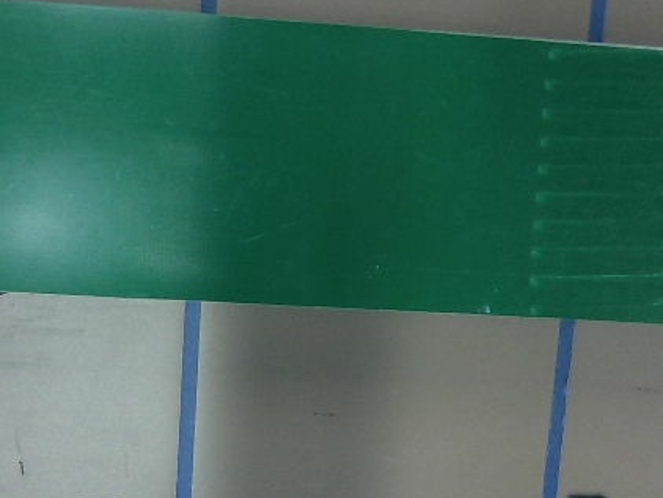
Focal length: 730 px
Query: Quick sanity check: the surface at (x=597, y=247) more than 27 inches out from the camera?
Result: nope
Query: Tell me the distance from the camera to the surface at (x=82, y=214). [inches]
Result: 14.6 inches
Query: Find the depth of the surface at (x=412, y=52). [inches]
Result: 15.1 inches
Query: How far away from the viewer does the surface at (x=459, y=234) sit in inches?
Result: 15.5 inches
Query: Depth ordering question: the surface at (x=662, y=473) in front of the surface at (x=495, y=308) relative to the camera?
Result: nope
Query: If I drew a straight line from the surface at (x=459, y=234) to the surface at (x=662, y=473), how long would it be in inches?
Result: 9.6 inches
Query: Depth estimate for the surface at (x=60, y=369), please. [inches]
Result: 17.6 inches
